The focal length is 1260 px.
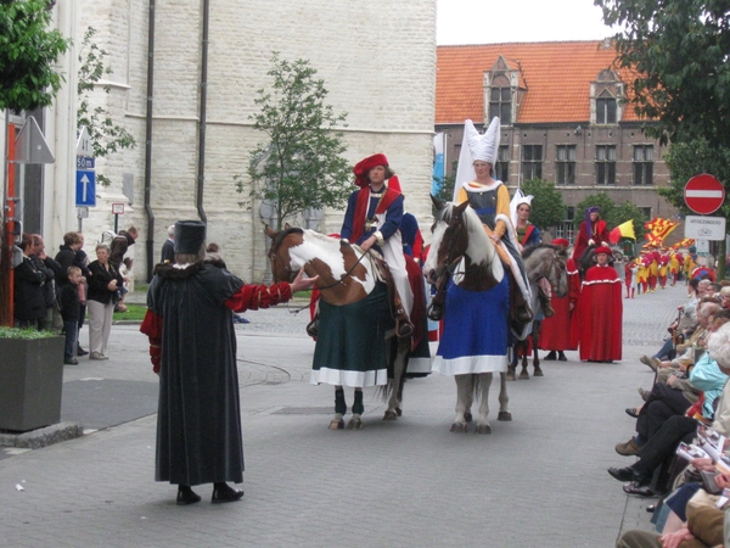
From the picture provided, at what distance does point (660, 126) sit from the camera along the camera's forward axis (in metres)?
18.7

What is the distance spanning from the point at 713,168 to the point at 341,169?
22.4 meters

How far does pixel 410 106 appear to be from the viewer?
47062mm

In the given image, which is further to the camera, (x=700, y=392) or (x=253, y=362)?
(x=253, y=362)

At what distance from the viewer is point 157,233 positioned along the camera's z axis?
1750 inches

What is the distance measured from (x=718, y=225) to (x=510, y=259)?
29.3ft

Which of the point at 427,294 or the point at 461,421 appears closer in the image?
the point at 461,421

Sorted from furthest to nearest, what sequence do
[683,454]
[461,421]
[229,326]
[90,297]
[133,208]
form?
[133,208] > [90,297] > [461,421] > [229,326] > [683,454]

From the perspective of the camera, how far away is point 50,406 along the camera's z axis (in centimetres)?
1061

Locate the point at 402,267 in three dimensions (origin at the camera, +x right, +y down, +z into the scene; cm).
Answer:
(34, -6, 1148)

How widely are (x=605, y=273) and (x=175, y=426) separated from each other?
12.7m

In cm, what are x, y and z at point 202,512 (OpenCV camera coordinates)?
(-99, 146, 773)

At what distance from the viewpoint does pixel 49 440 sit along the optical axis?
10367 millimetres

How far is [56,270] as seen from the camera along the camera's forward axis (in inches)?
642

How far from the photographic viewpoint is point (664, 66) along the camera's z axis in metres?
17.2

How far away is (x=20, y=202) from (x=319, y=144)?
25656 millimetres

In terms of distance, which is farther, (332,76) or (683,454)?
(332,76)

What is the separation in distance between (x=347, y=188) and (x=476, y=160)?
3143cm

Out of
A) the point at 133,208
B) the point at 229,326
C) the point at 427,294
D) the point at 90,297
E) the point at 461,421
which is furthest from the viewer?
the point at 133,208

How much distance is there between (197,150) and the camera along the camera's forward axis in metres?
45.4

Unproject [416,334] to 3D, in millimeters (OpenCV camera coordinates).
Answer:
(480, 560, 11727)

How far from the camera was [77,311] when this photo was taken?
16.9 metres

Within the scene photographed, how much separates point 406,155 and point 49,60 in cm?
3333
